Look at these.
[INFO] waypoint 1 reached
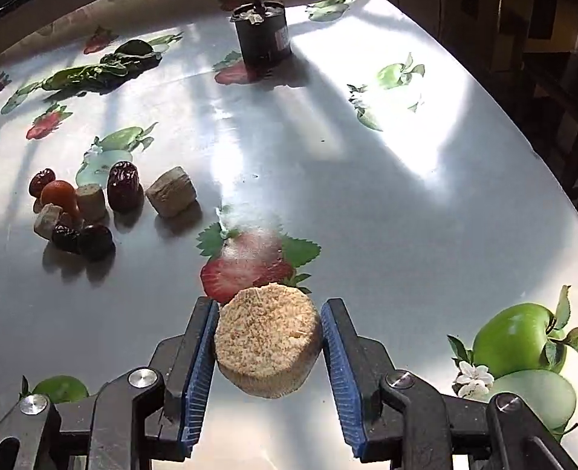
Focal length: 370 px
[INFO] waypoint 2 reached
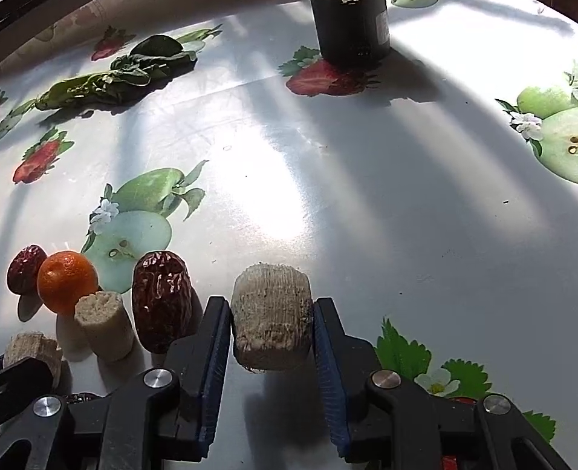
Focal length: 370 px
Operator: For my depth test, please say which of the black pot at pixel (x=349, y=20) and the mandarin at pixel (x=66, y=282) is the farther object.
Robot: the black pot
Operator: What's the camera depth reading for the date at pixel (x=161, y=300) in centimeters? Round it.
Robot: roughly 14 cm
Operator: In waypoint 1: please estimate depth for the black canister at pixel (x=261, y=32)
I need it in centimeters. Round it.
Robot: roughly 35 cm
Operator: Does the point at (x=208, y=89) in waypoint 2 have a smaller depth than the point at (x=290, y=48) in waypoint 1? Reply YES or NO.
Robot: YES
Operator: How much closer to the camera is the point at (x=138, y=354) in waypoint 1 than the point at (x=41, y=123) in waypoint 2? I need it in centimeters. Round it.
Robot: 14 cm
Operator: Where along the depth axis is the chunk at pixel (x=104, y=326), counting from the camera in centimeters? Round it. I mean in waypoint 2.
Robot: roughly 13 cm
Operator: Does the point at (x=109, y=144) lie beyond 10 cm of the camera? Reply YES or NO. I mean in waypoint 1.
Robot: YES
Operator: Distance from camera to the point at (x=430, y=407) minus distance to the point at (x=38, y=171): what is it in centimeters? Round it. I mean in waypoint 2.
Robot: roughly -19 cm
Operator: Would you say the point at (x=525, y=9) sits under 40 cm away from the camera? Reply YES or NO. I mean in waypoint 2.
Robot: YES
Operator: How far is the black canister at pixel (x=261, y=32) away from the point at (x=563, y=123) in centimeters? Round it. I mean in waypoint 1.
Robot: roughly 132 cm
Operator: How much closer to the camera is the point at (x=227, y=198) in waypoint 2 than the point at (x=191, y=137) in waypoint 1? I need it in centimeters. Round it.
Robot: 12 cm
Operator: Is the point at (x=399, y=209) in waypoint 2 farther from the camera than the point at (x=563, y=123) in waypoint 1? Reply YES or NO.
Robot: NO
